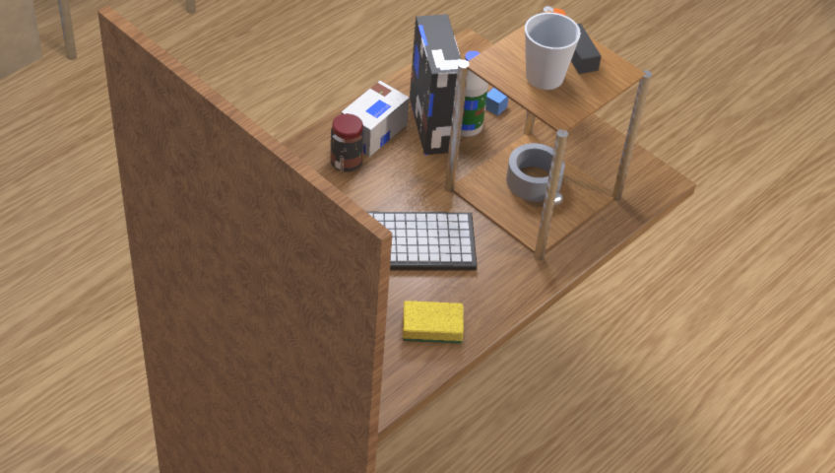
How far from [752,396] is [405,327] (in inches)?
50.35

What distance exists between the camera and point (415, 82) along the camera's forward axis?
2.717 meters

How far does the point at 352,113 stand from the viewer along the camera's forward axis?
8.702ft

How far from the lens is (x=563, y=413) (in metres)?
3.283

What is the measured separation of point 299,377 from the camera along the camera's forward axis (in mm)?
2301

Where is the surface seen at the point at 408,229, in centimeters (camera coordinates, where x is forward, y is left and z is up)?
(254.8, 1.7, 1.3)

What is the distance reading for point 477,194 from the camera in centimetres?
262.8

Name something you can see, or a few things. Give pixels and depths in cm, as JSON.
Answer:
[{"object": "cup", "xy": [549, 48], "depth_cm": 229.8}, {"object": "sponge", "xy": [432, 321], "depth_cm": 239.3}]

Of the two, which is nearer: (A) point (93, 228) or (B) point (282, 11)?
(A) point (93, 228)

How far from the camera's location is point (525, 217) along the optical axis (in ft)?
8.522

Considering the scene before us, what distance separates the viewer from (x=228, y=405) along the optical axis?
8.515 ft

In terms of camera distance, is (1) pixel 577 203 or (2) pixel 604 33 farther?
(2) pixel 604 33

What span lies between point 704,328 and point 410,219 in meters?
1.186

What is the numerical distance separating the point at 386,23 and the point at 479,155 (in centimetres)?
154.4

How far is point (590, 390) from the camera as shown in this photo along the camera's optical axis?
131.11 inches

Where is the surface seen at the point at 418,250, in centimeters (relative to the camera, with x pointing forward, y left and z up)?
(251.2, -0.3, -2.5)

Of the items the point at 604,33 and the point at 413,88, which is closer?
the point at 413,88

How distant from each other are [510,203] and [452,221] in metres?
0.124
